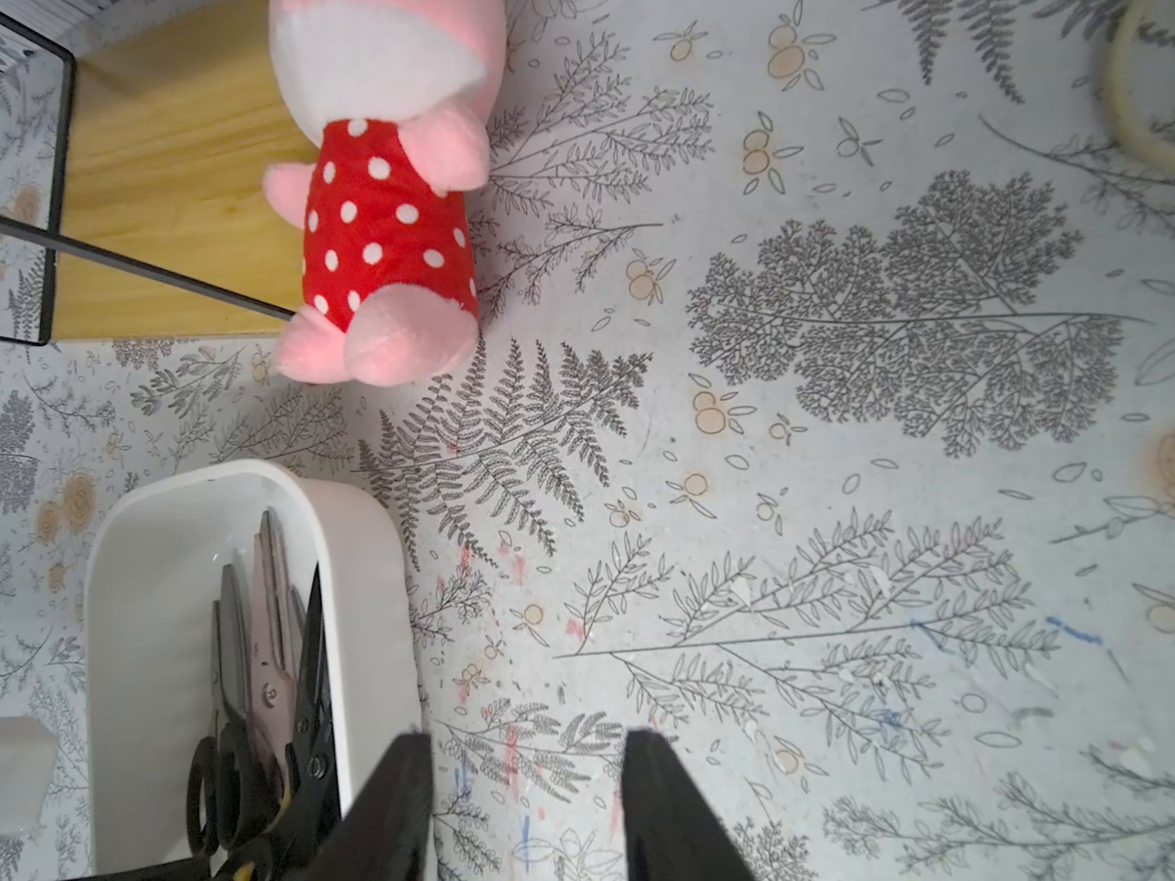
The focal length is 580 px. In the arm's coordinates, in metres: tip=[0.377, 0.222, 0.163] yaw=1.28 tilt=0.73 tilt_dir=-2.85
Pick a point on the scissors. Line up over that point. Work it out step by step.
Scissors: at (231, 787)
Where the gripper would land: (698, 621)
Error right in the picture ≈ -0.229 m
Error up in the picture ≈ -0.092 m
Picture right, in the arm's axes = (cos(yaw), sin(yaw)) = (cos(1.28), sin(1.28)) = (0.287, 0.958)
Picture up, in the arm's axes = (-sin(yaw), cos(yaw)) = (-0.958, 0.287)
Move = error right * picture right + error up * picture up = -0.229 * (0.287, 0.958) + (-0.092) * (-0.958, 0.287) = (0.022, -0.246) m
Target = tip + move = (0.377, 0.222) + (0.022, -0.246) = (0.399, -0.024) m
Length of the move = sqrt(0.022^2 + (-0.246)^2) = 0.247 m
Lined up before the move (within 0.02 m)? 0.247 >= 0.02, so no
